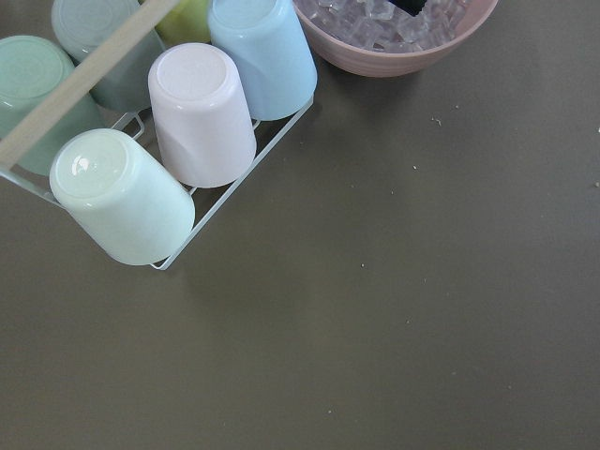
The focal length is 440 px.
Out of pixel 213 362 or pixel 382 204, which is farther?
pixel 382 204

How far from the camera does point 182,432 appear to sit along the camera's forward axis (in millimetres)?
387

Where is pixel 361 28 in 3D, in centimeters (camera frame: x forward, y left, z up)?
(40.8, -5.7, 18.6)

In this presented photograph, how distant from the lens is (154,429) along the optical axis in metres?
0.387

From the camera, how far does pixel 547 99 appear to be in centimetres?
45.1

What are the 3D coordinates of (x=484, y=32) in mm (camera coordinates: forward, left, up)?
(466, -197, 209)

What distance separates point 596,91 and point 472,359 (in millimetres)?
309

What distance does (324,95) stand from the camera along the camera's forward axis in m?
0.452

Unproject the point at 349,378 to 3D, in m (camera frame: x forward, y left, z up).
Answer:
(0.397, -0.044, -0.137)

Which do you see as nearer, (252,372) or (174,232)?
(174,232)

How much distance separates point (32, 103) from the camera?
0.901 feet

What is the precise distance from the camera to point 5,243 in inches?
16.51

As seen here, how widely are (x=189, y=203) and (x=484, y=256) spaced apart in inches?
10.96

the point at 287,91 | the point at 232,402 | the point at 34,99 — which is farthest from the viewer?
the point at 232,402

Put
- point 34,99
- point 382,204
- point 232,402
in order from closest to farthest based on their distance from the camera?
point 34,99 < point 232,402 < point 382,204

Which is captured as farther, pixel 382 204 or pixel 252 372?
pixel 382 204

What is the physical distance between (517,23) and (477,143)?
148mm

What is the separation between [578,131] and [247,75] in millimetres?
349

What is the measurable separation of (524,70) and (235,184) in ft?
1.064

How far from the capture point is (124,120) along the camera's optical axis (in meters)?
0.438

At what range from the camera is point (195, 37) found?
345mm

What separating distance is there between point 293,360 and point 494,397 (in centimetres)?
18.4

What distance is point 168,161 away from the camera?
1.073ft
